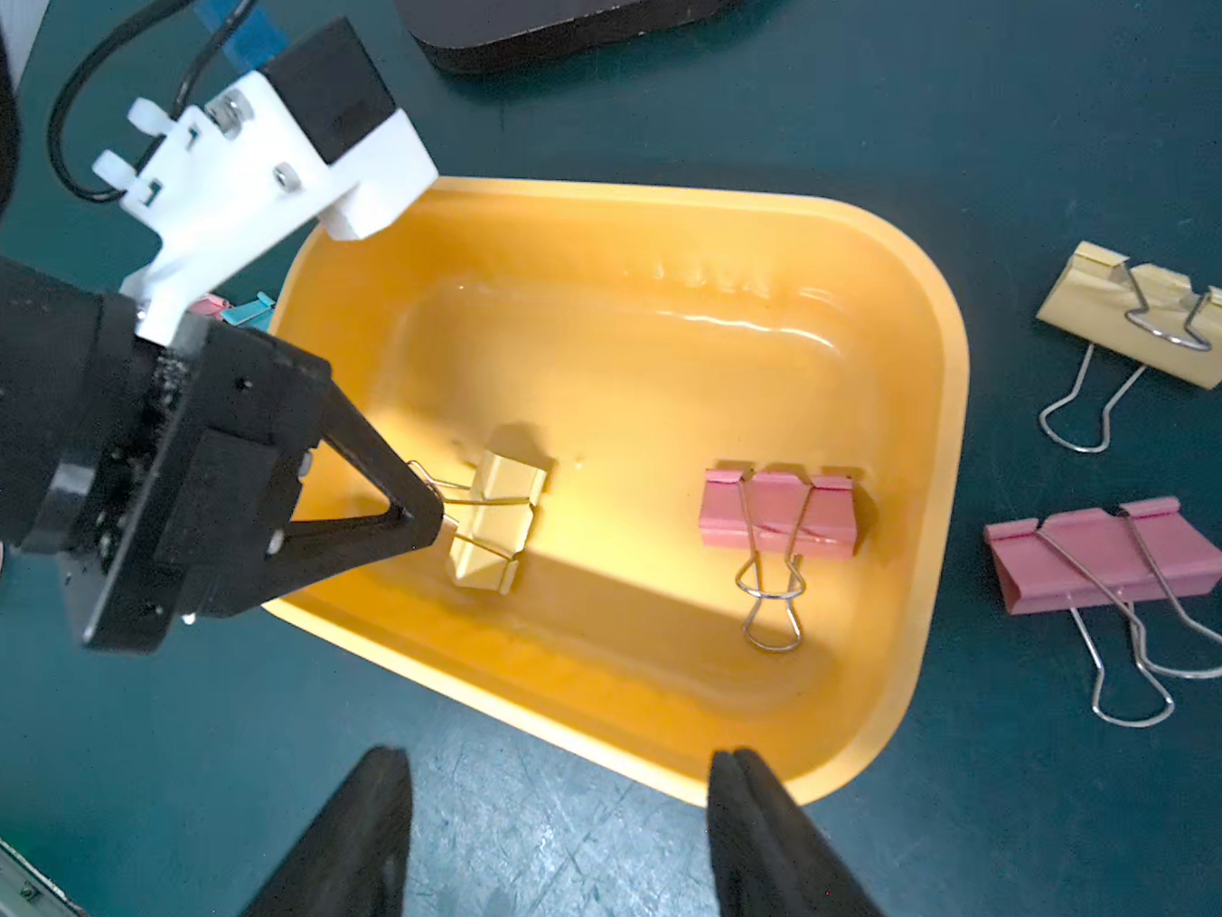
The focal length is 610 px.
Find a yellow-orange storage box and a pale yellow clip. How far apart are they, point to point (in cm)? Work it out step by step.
Yellow-orange storage box: pixel (945, 436), depth ≈ 16.2 cm
Pale yellow clip: pixel (499, 522), depth ≈ 26.4 cm
Gap across the image ≈ 13.0 cm
Depth gap = 26.4 - 16.2 = 10.2 cm
Straight-line distance = √(gap across the image² + depth gap²) = √(13.0² + 10.2²) = 16.5 cm
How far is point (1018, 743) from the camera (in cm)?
19.5
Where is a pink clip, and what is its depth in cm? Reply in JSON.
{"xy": [781, 515], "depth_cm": 21.9}
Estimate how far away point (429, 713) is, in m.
0.27
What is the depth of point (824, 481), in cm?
22.2
